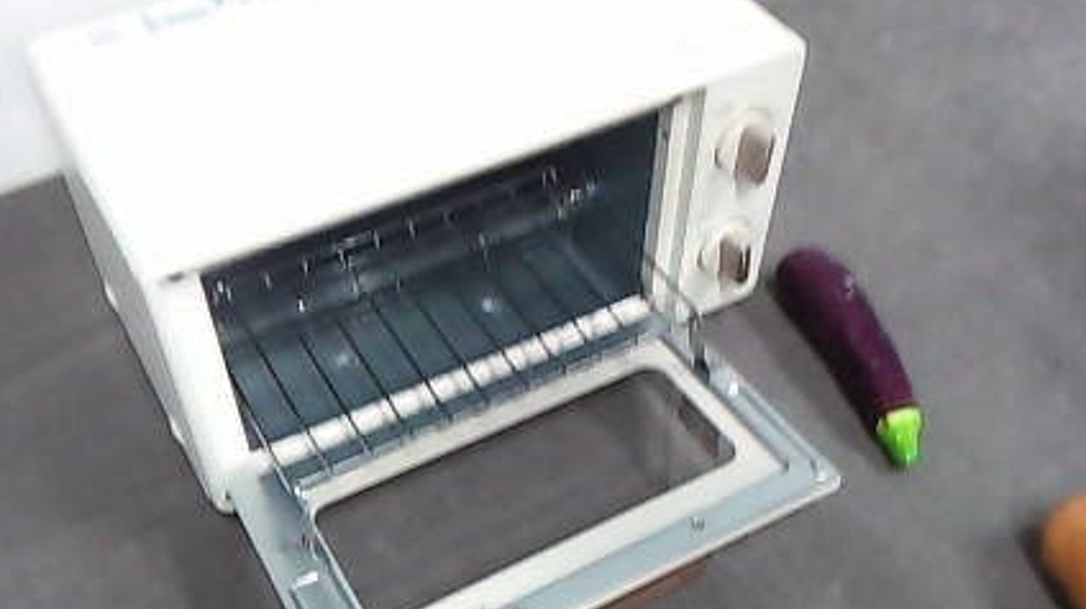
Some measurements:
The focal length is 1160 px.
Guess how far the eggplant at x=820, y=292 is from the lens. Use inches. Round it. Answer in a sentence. The eggplant at x=820, y=292 sits 28 inches from the camera.
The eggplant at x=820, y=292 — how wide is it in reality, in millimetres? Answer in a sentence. Measured across, the eggplant at x=820, y=292 comes to 40 millimetres.
